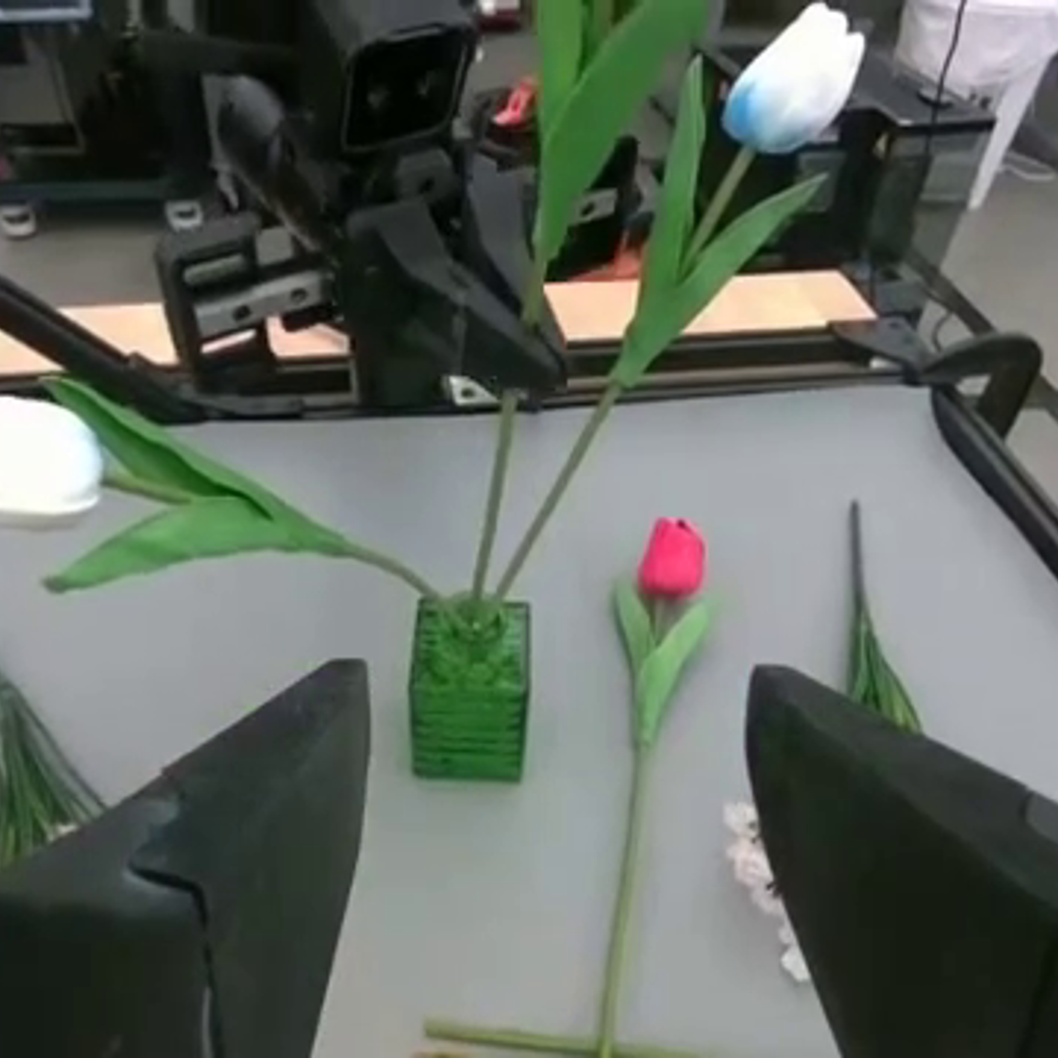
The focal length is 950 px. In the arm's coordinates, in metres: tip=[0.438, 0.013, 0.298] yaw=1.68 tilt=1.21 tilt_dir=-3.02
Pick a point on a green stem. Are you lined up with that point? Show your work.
Green stem: at (612, 392)
Where the gripper would land if lowered straight down: below the image
Gap right in the image ≈ 0.033 m
Gap up in the image ≈ 0.223 m
Image right, in the arm's axes = (cos(yaw), sin(yaw)) = (cos(1.68), sin(1.68)) = (-0.109, 0.994)
Image up, in the arm's axes = (-sin(yaw), cos(yaw)) = (-0.994, -0.109)
Move = gap right × image right + gap up × image up = 0.033 × (-0.109, 0.994) + 0.223 × (-0.994, -0.109) = (-0.225, 0.008) m
Goal = tip + move = (0.438, 0.013) + (-0.225, 0.008) = (0.213, 0.021) m
Length of the move = √((-0.225)² + 0.008²) = 0.225 m
Lined up (within 0.02 m)? 0.225 ≥ 0.02, so no
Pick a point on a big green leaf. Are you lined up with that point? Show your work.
Big green leaf: at (216, 527)
Where the gripper would land if lowered straight down: below the image
Gap right in the image ≈ -0.085 m
Gap up in the image ≈ 0.125 m
Image right, in the arm's axes = (cos(yaw), sin(yaw)) = (cos(1.68), sin(1.68)) = (-0.109, 0.994)
Image up, in the arm's axes = (-sin(yaw), cos(yaw)) = (-0.994, -0.109)
Move = gap right × image right + gap up × image up = -0.085 × (-0.109, 0.994) + 0.125 × (-0.994, -0.109) = (-0.115, -0.098) m
Goal = tip + move = (0.438, 0.013) + (-0.115, -0.098) = (0.323, -0.085) m
Length of the move = √((-0.115)² + (-0.098)²) = 0.151 m
Lined up (within 0.02 m)? 0.151 ≥ 0.02, so no
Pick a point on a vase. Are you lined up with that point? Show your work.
Vase: at (468, 665)
Where the gripper would land if lowered straight down: below the image
Gap right in the image ≈ -0.023 m
Gap up in the image ≈ 0.193 m
Image right, in the arm's axes = (cos(yaw), sin(yaw)) = (cos(1.68), sin(1.68)) = (-0.109, 0.994)
Image up, in the arm's axes = (-sin(yaw), cos(yaw)) = (-0.994, -0.109)
Move = gap right × image right + gap up × image up = -0.023 × (-0.109, 0.994) + 0.193 × (-0.994, -0.109) = (-0.189, -0.044) m
Goal = tip + move = (0.438, 0.013) + (-0.189, -0.044) = (0.249, -0.031) m
Length of the move = √((-0.189)² + (-0.044)²) = 0.194 m
Lined up (within 0.02 m)? 0.194 ≥ 0.02, so no
